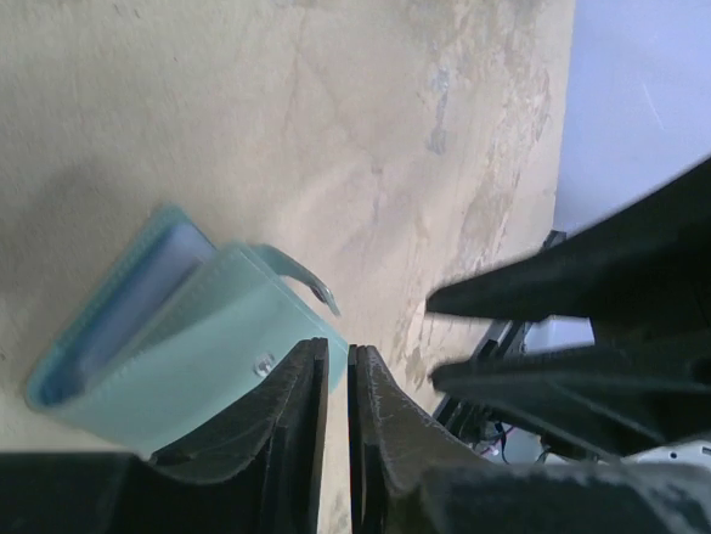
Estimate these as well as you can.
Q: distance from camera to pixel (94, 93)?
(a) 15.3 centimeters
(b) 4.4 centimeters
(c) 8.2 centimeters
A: (a)
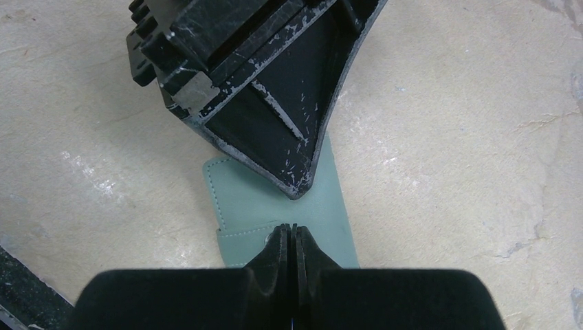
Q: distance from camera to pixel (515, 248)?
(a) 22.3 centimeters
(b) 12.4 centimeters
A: (a)
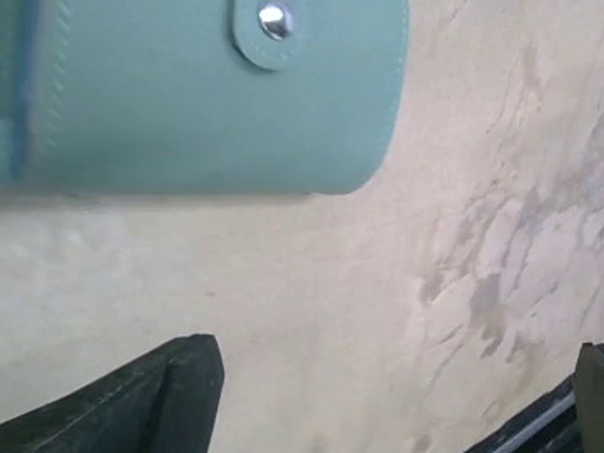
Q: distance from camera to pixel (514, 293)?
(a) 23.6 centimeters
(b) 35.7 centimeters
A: (b)
